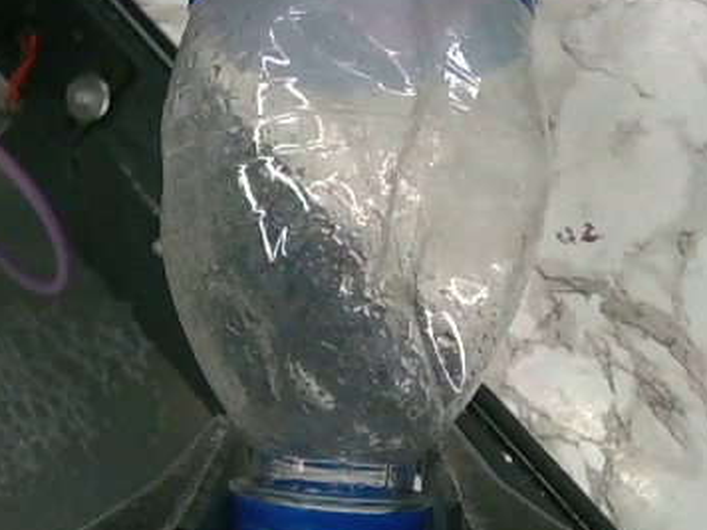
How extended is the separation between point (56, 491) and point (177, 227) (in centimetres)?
46.4

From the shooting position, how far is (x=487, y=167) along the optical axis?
116mm

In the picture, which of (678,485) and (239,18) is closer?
(239,18)

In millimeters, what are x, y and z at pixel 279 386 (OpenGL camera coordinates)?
(-11, -17, -111)

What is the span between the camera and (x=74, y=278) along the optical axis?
19.73 inches

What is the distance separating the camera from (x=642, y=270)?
0.382 meters

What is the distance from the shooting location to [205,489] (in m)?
0.103

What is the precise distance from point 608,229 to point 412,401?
0.303 meters

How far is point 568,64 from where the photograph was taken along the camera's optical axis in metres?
0.390

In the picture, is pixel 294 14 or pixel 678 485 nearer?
pixel 294 14

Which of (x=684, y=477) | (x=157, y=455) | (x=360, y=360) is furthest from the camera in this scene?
(x=157, y=455)

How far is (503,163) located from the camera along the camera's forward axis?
11.7 cm

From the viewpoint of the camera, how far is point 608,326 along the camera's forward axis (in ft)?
1.276

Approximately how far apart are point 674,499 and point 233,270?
13.58 inches

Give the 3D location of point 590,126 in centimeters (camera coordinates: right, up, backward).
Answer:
(11.8, 6.8, -38.8)

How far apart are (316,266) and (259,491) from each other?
0.115 ft

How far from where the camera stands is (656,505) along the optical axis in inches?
15.14

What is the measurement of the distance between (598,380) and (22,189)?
1.227 ft

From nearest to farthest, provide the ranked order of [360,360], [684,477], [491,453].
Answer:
[360,360], [684,477], [491,453]

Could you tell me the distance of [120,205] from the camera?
1.592 ft

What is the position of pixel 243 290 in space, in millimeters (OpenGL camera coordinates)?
(-16, -4, -111)

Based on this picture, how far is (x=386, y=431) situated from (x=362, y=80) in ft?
0.164
